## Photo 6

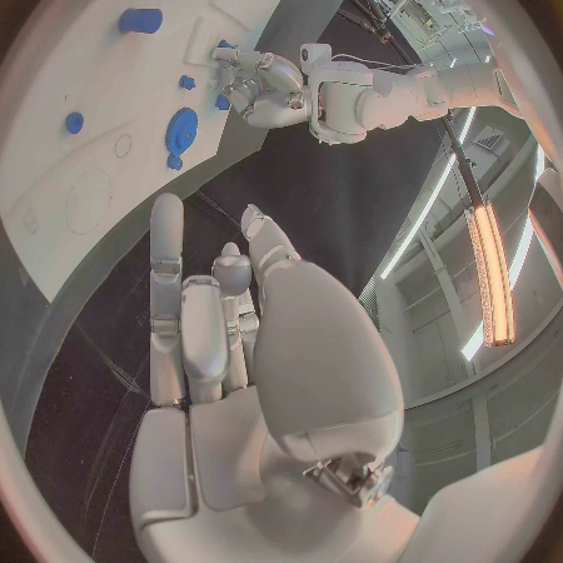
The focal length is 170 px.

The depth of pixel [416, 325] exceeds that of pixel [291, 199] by 1286mm.
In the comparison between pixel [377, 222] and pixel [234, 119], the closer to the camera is pixel [234, 119].
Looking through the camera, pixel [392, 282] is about 2394mm away.
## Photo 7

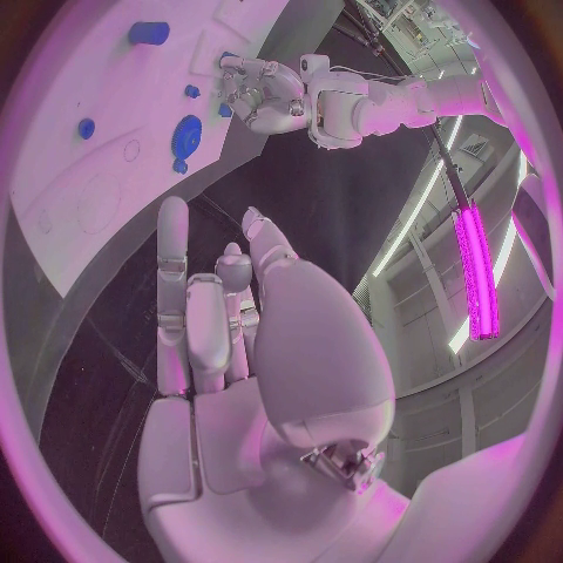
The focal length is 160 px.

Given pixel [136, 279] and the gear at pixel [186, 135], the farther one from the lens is pixel [136, 279].
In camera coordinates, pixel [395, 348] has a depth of 1902mm.
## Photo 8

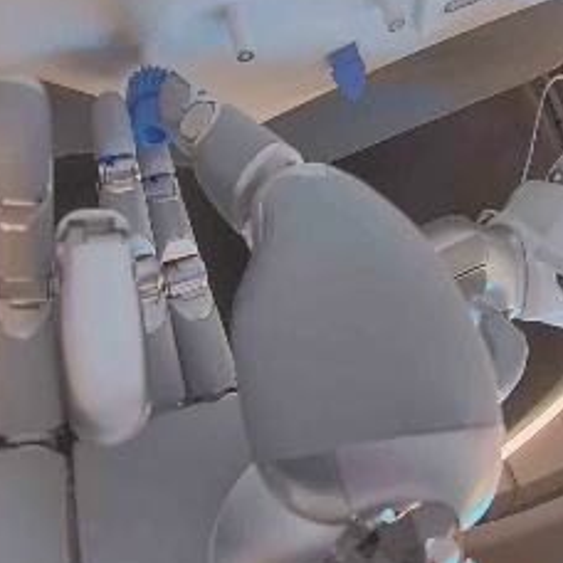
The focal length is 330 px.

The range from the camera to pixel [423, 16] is 150mm.
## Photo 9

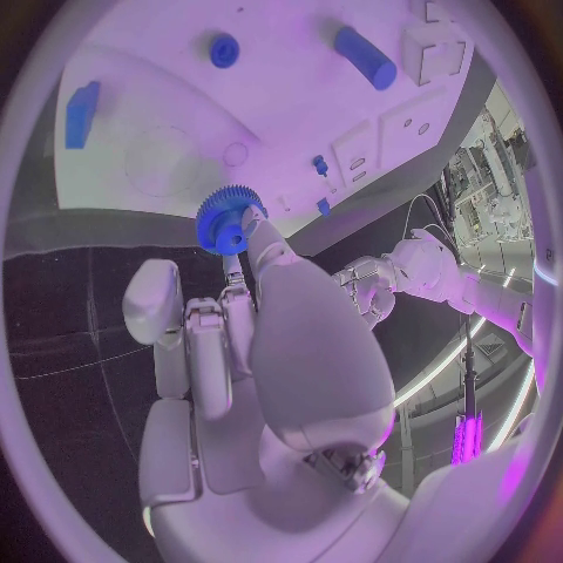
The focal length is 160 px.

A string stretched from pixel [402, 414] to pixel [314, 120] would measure 3224mm.
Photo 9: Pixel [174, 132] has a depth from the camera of 77mm.
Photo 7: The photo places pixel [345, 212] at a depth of 979mm.
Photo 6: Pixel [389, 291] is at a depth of 2215mm.
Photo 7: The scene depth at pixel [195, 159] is 258mm.
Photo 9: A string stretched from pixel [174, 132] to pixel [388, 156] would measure 276mm.
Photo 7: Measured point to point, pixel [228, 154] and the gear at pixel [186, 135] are 238mm apart.
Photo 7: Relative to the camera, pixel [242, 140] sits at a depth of 404mm.
